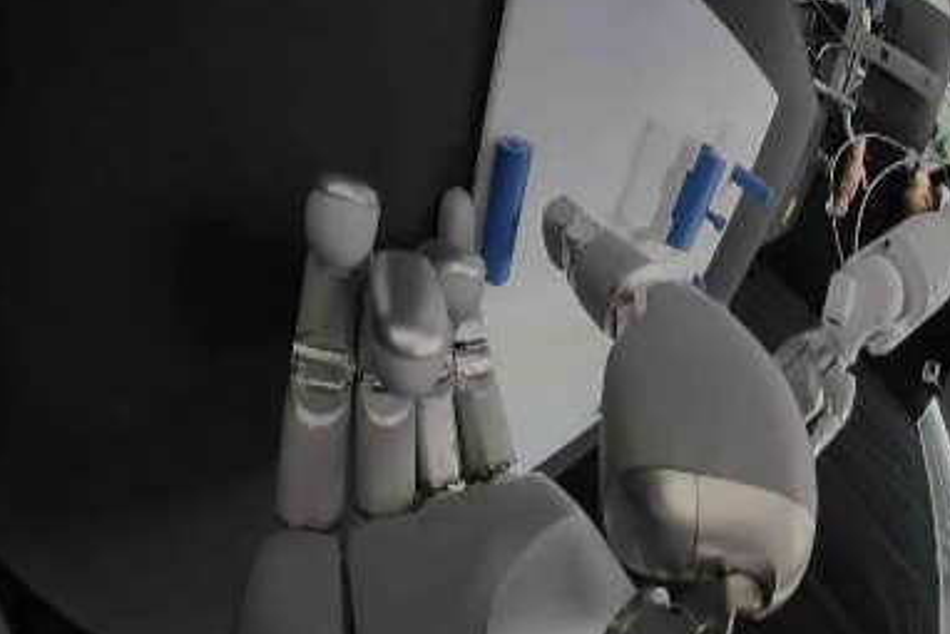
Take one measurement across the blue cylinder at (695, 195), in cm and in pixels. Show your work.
True size ≈ 6.1 cm
Opposite edges: (674, 247), (714, 153)
Apparent size = √((714 - 674)² + (247 - 153)²) = 102 px
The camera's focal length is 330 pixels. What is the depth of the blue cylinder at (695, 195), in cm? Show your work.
Depth = focal length · true size / apparent size = 330 · 6.1 / 102 = 19.7 cm
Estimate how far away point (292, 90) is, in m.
0.08
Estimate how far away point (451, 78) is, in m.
0.11
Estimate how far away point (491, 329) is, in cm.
18.7
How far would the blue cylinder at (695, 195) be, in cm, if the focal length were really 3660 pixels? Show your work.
Depth = focal length · true size / apparent size = 3660 · 6.1 / 102 = 218.9 cm
